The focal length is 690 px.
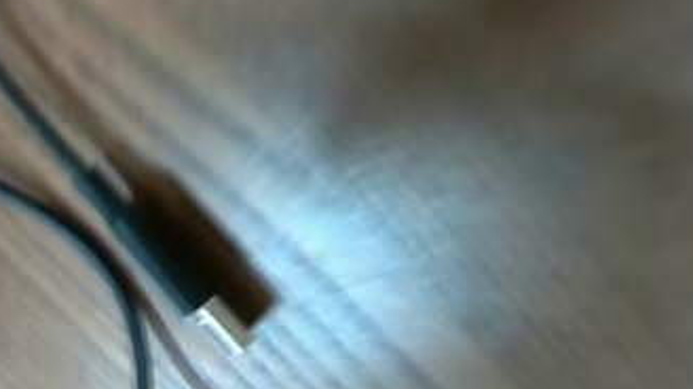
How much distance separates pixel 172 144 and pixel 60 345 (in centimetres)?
7.4

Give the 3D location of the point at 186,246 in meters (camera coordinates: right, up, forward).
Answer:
(-0.035, -0.011, 0.149)

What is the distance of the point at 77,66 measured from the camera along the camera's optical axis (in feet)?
0.468

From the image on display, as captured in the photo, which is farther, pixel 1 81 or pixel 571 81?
pixel 1 81

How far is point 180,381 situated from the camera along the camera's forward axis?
6.53 inches

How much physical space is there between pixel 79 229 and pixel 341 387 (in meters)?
0.071

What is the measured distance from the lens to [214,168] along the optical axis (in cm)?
14.0

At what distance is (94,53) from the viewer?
0.140 metres

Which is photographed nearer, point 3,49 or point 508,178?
point 508,178

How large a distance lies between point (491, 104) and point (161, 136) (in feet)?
0.220

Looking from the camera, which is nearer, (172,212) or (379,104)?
(379,104)

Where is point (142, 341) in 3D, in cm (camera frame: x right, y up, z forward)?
(-5.0, -3.6, 16.3)

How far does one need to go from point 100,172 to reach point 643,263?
110mm

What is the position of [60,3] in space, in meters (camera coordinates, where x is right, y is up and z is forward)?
(-0.058, 0.039, 0.138)

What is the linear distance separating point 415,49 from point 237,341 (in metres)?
0.075

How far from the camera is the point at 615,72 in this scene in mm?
108

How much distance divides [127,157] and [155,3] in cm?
3.4

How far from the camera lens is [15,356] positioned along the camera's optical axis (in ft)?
0.607

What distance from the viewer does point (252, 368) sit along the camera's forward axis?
0.156 m

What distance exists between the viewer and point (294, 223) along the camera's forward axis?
5.43 inches

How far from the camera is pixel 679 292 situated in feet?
0.384
